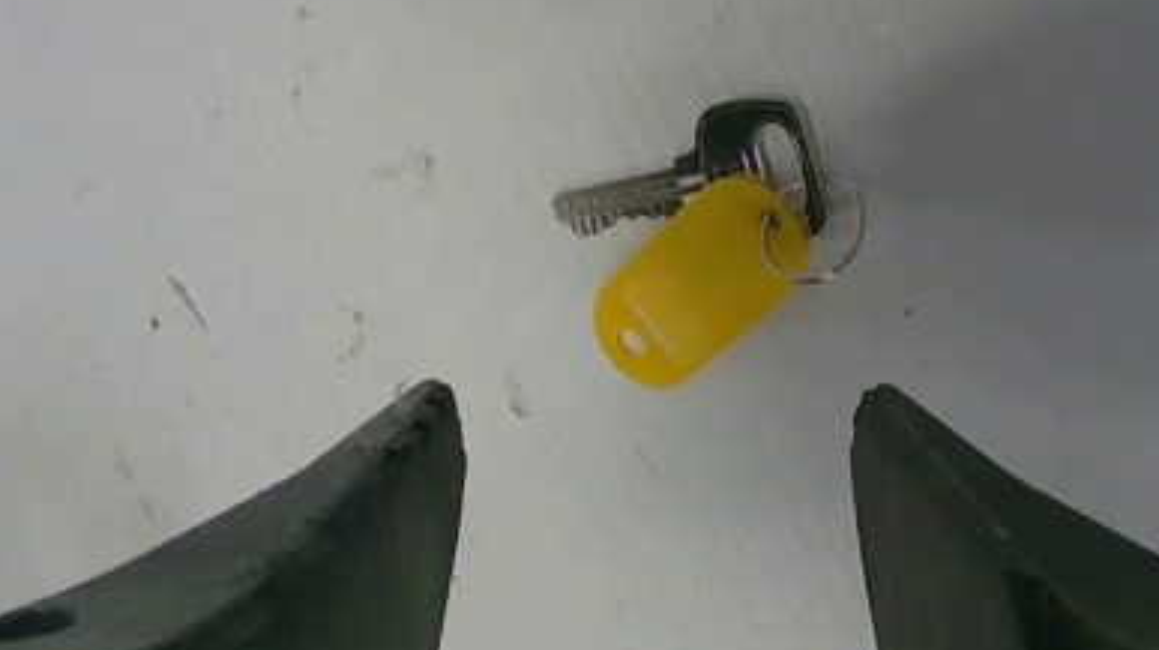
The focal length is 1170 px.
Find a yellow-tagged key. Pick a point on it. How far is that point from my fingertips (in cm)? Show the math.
Where the fingertips would meet: at (658, 410), depth ≈ 14.9 cm
Yellow-tagged key: at (696, 292), depth ≈ 19.6 cm
Forward = object depth − fingertip depth = 19.6 − 14.9 = 4.7 cm
Right of the fingertips ≈ 0.6 cm
Down from the fingertips ≈ -1.4 cm
Straight-line distance = √(forward² + right² + down²) = √(4.7² + 0.6² + (-1.4)²) = 4.9 cm
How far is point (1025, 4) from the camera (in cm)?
15.5
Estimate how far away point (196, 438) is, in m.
0.289
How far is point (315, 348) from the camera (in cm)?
25.4
